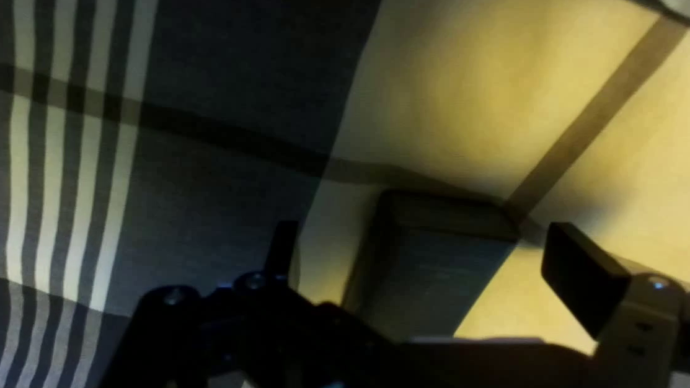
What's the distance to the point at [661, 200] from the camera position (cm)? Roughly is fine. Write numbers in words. sixteen centimetres
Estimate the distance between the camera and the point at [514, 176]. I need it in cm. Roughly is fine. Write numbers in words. sixteen centimetres
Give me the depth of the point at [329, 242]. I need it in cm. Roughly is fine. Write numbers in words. seventeen centimetres
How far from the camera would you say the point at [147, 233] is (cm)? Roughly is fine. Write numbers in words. sixteen centimetres
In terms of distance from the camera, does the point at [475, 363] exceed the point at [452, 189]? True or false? false
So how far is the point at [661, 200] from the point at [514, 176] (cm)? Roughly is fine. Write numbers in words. five centimetres
